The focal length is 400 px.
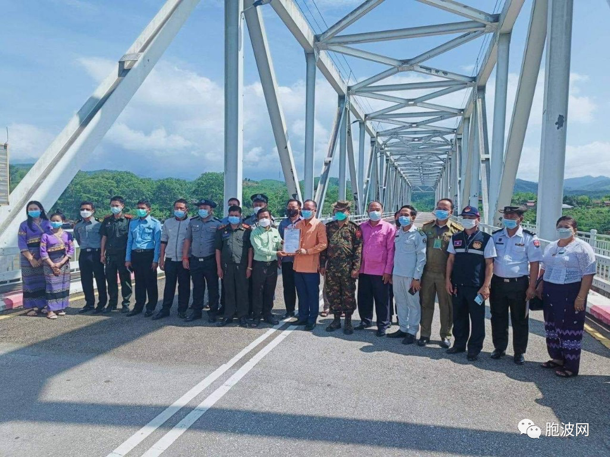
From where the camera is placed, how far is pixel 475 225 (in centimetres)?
448

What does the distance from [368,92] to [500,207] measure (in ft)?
39.0

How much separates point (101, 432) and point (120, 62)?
6340 millimetres

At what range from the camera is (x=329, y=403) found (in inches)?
127

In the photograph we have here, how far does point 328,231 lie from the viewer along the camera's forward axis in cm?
554

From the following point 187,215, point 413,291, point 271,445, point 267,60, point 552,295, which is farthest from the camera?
point 267,60

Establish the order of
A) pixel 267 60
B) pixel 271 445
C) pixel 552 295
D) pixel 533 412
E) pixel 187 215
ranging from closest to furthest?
pixel 271 445, pixel 533 412, pixel 552 295, pixel 187 215, pixel 267 60

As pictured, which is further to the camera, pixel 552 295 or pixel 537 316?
pixel 537 316

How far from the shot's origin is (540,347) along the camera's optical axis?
15.5ft

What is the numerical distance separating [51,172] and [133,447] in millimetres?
5150

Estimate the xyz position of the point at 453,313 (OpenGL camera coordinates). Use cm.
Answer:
(169, -97, -457)

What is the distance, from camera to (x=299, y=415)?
3020 millimetres

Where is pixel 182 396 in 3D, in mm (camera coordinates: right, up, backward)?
(-1006, -1383, -3303)

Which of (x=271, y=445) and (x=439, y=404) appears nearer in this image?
(x=271, y=445)

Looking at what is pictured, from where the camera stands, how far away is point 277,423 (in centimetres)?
289

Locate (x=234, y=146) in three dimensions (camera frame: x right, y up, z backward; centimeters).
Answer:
(-156, 183, -890)

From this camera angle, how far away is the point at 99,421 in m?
2.89

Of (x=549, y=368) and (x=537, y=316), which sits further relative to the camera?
(x=537, y=316)

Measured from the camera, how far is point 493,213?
12156mm

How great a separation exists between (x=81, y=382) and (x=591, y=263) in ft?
15.9

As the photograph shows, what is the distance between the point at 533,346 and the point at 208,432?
3.91 meters

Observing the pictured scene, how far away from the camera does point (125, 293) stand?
6195mm

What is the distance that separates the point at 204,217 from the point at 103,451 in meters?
3.68
